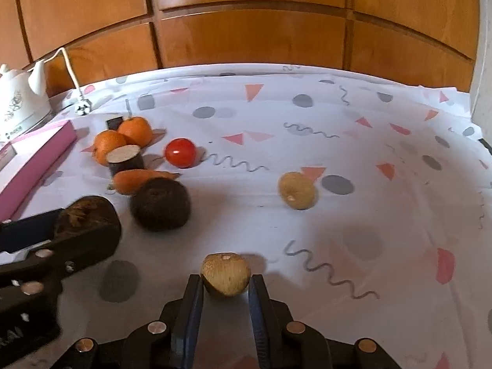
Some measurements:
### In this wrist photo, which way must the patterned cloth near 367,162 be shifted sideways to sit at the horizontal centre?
left

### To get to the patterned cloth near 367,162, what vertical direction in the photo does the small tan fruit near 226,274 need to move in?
up

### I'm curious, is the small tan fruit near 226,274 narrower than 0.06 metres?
Yes

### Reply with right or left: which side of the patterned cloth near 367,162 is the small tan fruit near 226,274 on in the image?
left

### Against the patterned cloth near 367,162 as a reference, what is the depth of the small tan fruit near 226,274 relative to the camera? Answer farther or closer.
closer

